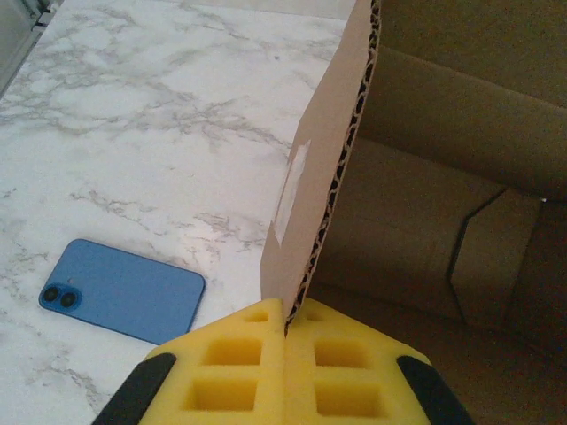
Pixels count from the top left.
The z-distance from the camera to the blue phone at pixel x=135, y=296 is 324 millimeters.
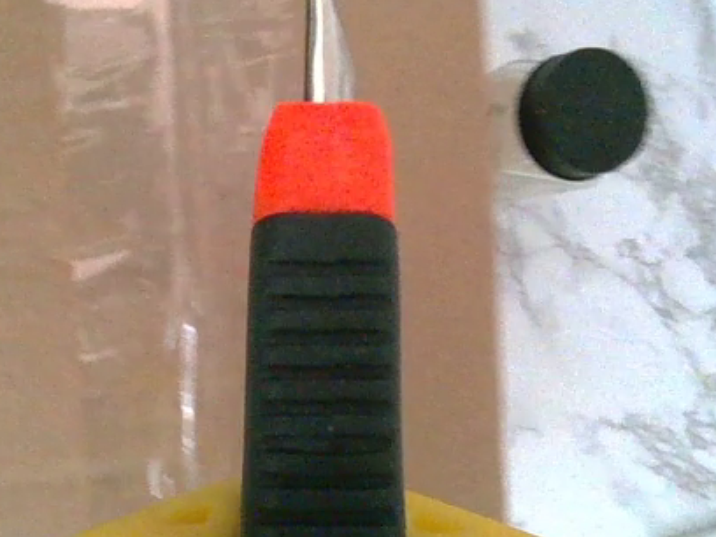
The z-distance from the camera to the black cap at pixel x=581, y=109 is 223 millimeters.
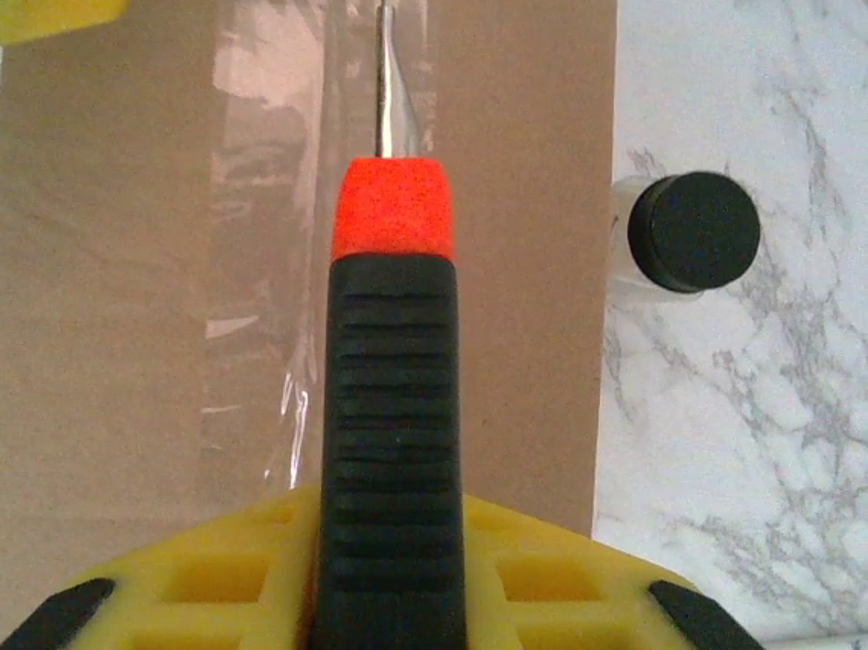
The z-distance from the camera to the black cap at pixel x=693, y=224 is 205 millimeters.
